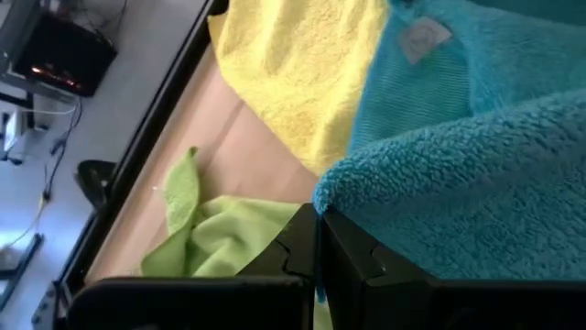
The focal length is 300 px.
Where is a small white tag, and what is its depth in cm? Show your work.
Pixel: (426, 33)
Opposite edges: (403, 51), (439, 24)
Apparent size = sqrt((439 - 403)**2 + (51 - 24)**2) = 45 px
Actual size ~ 2.8 cm
Distance from the camera = focal length * actual size / apparent size = 300 * 2.8 / 45 = 18.7 cm
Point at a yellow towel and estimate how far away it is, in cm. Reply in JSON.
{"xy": [296, 46], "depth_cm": 28.7}
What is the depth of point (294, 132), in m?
0.256
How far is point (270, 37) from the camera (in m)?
0.298
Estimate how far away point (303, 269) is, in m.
0.061
